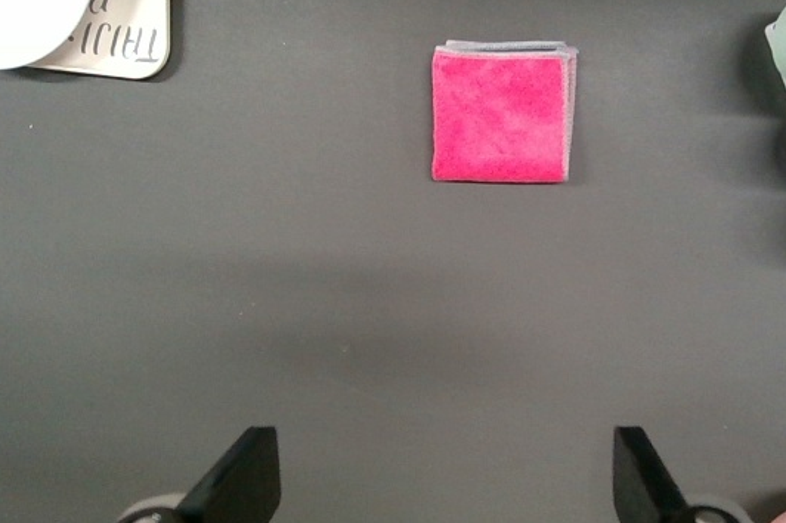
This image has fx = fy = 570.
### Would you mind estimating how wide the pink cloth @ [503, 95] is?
My estimate is 12.1 cm.

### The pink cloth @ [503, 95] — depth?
I'd estimate 50.0 cm.

